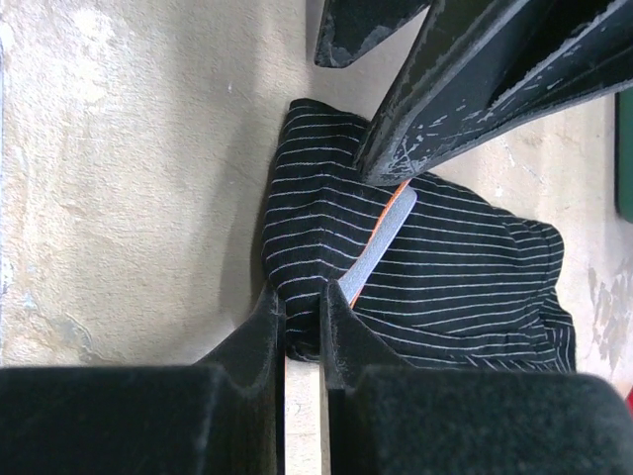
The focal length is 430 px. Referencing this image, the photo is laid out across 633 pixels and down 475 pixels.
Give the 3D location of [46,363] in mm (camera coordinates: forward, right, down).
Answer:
(118, -76, 36)

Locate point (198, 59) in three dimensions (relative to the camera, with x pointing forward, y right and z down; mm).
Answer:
(138, -38, -57)

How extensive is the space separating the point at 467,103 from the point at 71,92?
10.4 centimetres

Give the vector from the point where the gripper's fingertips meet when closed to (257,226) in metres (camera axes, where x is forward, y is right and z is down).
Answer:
(0.006, -0.017, -0.022)

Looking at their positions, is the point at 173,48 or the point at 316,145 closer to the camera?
the point at 173,48

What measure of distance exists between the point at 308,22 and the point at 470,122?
8.7 cm

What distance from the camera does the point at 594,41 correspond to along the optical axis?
0.090 meters

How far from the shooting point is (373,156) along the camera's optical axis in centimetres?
11.4

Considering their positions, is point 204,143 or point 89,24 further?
point 204,143

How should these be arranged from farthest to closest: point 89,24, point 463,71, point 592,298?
point 592,298 → point 89,24 → point 463,71

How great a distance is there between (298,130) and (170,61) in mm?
48

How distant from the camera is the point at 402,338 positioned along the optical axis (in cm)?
18.4

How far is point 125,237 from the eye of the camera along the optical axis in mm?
128

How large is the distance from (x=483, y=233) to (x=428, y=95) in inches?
5.61

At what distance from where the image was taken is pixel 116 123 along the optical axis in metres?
0.125

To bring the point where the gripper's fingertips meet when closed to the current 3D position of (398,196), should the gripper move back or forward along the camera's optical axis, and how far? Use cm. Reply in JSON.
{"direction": "forward", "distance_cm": 2.2}

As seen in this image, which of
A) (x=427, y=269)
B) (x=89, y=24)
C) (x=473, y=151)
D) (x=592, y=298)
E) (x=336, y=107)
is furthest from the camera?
(x=592, y=298)

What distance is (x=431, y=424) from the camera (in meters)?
0.032

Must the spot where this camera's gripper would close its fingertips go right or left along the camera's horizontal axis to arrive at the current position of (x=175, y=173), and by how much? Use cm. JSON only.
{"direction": "left", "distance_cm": 4.1}

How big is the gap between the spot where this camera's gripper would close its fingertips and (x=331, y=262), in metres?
0.013

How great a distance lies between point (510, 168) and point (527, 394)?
24.2cm

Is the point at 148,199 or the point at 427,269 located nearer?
the point at 148,199

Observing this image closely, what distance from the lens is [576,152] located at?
11.66 inches

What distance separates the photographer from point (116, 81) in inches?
4.88

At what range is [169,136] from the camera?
0.440 ft

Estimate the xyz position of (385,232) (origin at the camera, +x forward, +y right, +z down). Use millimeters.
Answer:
(168, 27, -2)

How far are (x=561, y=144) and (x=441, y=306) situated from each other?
0.162 m
